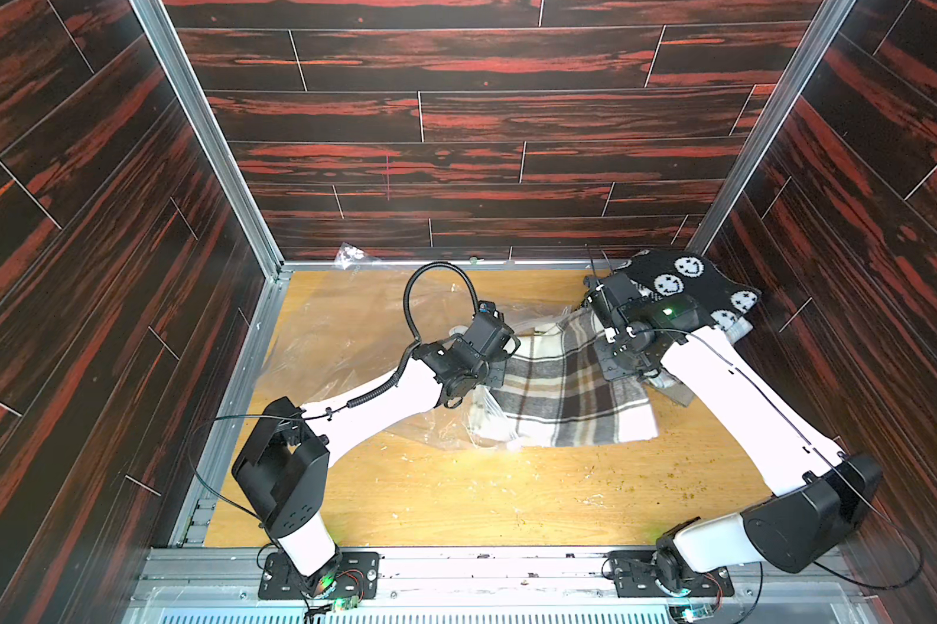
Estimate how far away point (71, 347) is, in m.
0.619
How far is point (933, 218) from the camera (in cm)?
60.7
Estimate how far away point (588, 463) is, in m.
0.879
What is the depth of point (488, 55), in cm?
81.0
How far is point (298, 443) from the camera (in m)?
0.494
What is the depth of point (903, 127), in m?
0.642
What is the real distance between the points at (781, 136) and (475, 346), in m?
0.816
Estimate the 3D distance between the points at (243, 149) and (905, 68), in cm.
119.9
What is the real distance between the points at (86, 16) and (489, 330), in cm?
76.8
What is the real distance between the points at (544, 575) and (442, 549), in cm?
18.6
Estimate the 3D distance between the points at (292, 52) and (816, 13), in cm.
95.4
